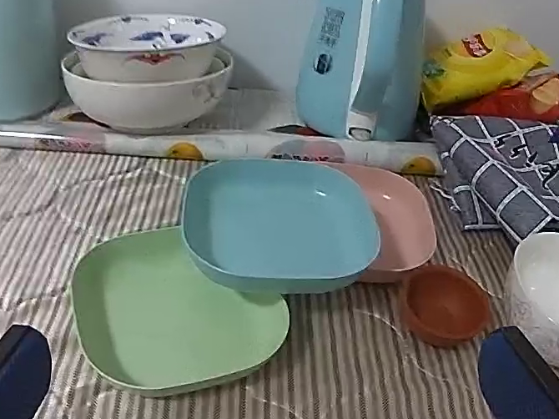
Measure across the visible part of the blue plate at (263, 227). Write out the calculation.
Real size ≈ 14.4 cm
Opposite edges: (182, 223), (378, 228)
Size in the image = √((378 - 182)² + (228 - 223)²) = 196 px
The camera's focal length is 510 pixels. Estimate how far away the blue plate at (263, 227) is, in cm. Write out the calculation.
Depth = focal length × real size / size in the image = 510 × 14.4 / 196 = 37.5 cm
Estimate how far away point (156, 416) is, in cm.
29.2
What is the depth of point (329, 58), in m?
0.537
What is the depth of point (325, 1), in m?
0.534
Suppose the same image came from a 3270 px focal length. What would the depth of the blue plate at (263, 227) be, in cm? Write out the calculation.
Depth = focal length × real size / size in the image = 3270 × 14.4 / 196 = 240.2 cm
